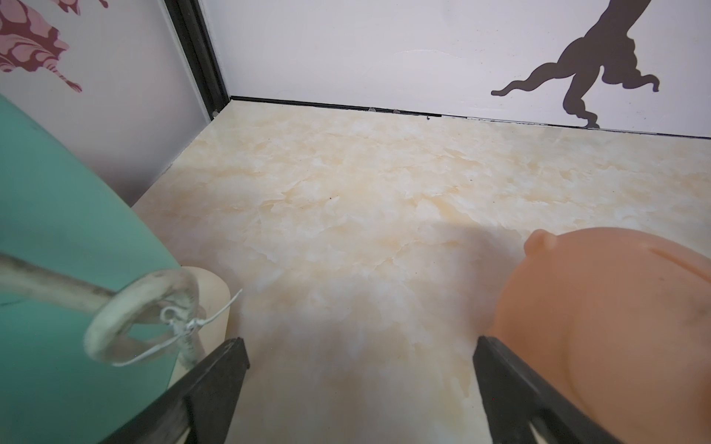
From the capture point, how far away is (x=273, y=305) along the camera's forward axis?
186mm

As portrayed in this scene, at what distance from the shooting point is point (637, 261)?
4.22 inches

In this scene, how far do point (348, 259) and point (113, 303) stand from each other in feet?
0.53

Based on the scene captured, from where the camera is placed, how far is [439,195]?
273 mm

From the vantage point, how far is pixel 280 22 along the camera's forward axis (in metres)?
0.36

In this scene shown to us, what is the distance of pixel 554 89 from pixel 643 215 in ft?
0.75

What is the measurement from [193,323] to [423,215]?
20.9 cm

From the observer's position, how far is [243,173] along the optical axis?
0.928 ft

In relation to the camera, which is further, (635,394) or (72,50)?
(72,50)

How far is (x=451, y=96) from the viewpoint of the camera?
412 mm

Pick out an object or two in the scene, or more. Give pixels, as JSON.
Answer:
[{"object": "mint-green toaster", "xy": [58, 231]}, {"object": "looped white cord", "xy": [194, 324]}, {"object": "peach pig", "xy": [608, 331]}]

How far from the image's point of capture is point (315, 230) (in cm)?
23.4

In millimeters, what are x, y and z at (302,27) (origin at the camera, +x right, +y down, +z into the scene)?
(-81, -254, 364)

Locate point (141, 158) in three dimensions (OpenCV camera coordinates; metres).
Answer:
(-0.256, -0.061, 0.293)

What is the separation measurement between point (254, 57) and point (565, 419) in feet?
1.58

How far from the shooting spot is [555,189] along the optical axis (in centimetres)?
29.1

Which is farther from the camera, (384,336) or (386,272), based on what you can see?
(386,272)

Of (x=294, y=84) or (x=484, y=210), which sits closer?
(x=484, y=210)
